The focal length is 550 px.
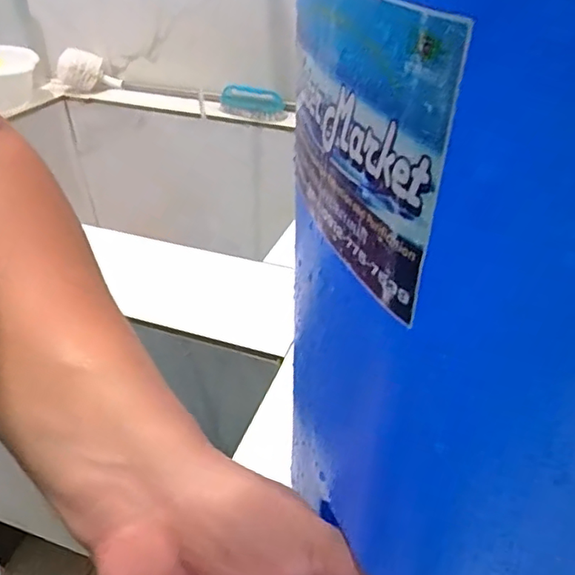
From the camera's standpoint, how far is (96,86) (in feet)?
3.463

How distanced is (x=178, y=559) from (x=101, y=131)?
38.13 inches

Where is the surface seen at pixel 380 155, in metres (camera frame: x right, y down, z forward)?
(0.022, -0.031, 0.128)

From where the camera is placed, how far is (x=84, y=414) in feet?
0.734

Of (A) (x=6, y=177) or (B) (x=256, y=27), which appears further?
(B) (x=256, y=27)

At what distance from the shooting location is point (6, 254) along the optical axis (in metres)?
0.258

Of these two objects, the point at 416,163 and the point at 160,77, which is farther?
the point at 160,77

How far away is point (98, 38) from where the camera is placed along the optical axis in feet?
3.427

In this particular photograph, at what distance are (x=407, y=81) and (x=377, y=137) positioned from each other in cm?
1.8

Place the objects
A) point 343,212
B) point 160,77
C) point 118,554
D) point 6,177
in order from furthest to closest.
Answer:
point 160,77, point 6,177, point 118,554, point 343,212

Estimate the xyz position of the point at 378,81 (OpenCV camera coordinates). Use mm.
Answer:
(20, -46, 123)

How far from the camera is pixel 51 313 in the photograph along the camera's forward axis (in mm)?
253

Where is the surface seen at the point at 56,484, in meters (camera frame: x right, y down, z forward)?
(-0.093, 0.079, 0.220)

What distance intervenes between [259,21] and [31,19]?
0.427 metres

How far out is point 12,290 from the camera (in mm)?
248

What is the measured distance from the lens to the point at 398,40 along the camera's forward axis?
112 millimetres

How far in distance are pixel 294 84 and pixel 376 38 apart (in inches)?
37.30

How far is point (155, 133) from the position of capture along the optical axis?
39.56 inches

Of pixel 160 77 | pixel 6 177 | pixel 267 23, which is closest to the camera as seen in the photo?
pixel 6 177

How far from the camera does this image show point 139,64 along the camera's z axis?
106.1 cm

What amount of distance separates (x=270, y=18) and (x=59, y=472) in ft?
3.011

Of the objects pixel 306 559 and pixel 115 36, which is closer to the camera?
pixel 306 559

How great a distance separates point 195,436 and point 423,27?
0.619 feet
